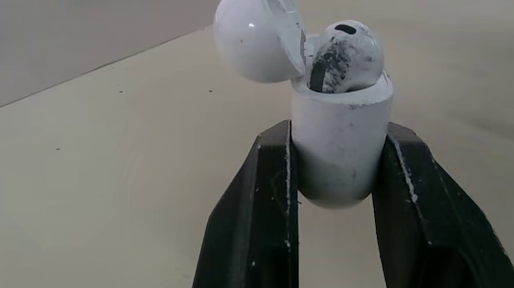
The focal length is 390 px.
Question: What's the depth of the white earbud at pixel column 350, row 61 in this frame?
Answer: 2.8 inches

Question: To grasp the white earbud at pixel column 350, row 61, what opening width is needed?
Answer: 0.5 inches

